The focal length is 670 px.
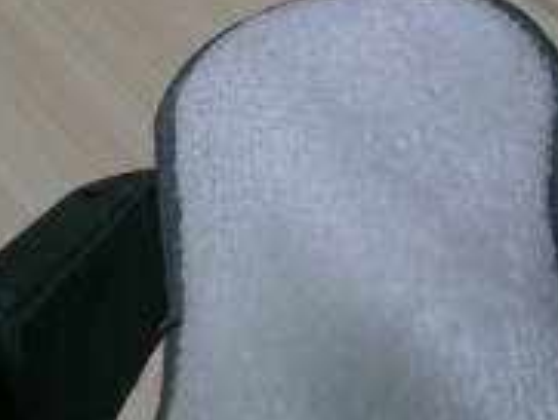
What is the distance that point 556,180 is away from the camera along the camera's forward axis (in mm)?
138

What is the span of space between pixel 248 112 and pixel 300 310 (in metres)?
0.048

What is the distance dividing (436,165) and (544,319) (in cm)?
3.8

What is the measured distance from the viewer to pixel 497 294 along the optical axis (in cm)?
12.9

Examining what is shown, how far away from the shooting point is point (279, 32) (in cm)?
16.6

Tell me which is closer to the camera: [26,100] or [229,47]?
[229,47]

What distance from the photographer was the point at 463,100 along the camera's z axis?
146mm

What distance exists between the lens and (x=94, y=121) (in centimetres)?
18.7

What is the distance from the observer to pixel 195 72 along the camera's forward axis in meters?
0.171

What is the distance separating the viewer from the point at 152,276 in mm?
90

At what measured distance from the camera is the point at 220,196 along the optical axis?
14.9cm

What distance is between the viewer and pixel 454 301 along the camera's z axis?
5.14 inches

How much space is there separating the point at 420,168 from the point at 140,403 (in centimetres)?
7.9

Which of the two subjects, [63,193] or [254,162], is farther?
[63,193]

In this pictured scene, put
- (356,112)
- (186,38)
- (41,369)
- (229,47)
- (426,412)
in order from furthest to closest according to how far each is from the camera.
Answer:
(186,38) > (229,47) > (356,112) > (426,412) > (41,369)

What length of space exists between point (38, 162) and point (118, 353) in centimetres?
11.7

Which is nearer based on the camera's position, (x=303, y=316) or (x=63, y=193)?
(x=303, y=316)

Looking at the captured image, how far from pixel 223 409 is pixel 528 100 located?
0.092 m

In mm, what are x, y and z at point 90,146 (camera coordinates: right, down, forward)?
(-49, -17, 184)

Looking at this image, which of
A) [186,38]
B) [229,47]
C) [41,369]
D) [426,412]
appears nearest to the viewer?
[41,369]

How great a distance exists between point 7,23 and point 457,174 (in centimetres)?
14.6

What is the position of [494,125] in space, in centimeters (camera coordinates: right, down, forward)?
(4.8, -1.9, 14.3)

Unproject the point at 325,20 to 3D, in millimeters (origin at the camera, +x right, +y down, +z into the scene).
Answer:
(12, -47, 164)
